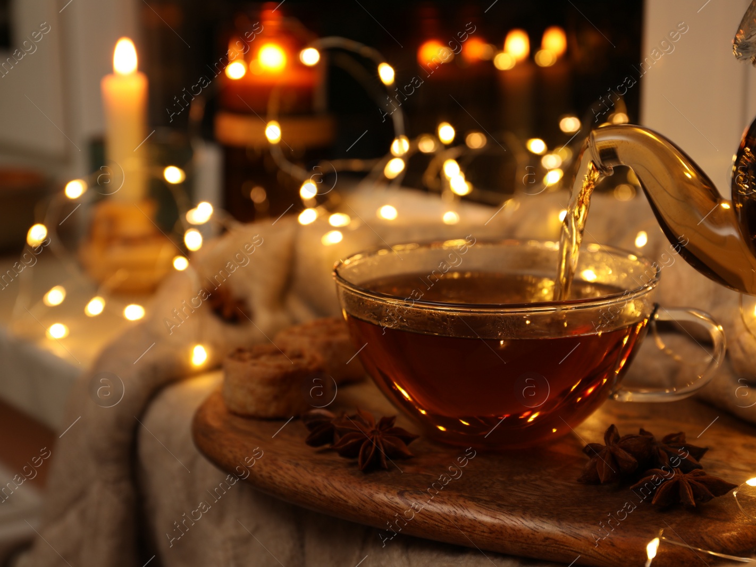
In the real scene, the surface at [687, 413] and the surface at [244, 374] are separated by 155 millimetres, point to point.
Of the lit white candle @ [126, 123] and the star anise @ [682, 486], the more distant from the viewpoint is the lit white candle.
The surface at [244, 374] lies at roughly 436 millimetres from the camera.
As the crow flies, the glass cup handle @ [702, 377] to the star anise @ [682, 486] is 49 millimetres.
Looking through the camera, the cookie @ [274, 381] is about 433 millimetres away.
